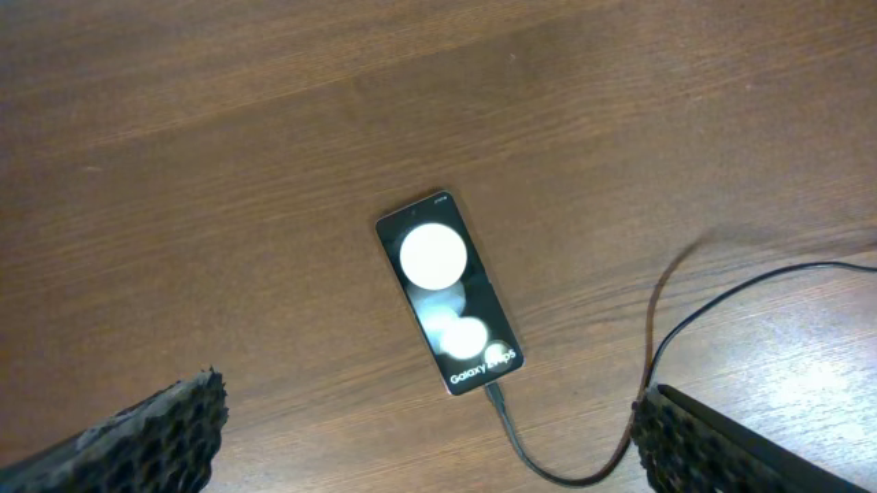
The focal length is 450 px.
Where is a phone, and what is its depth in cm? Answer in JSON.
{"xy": [425, 237], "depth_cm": 37.8}
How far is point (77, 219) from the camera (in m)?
0.383
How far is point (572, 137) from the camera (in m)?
0.387
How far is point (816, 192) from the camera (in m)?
0.389
